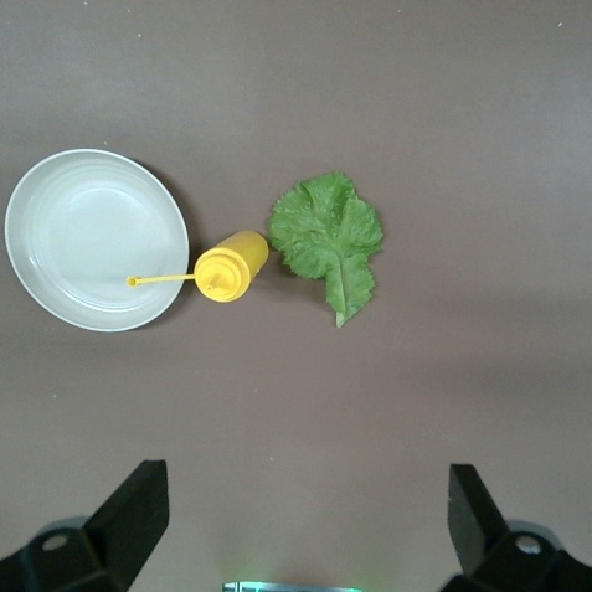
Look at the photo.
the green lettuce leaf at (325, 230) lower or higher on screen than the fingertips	higher
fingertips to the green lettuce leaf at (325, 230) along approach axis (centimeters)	37.9
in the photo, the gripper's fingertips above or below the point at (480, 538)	above
